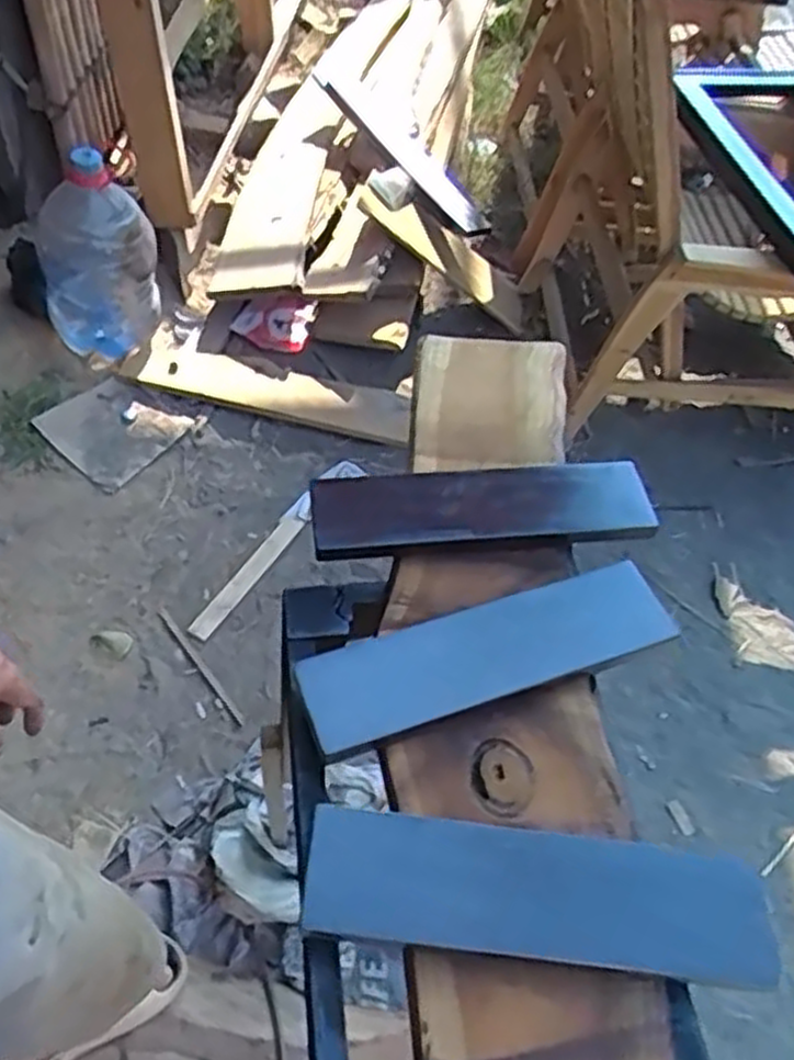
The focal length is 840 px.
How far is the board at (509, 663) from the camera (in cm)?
65.2
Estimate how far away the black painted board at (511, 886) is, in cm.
54.1
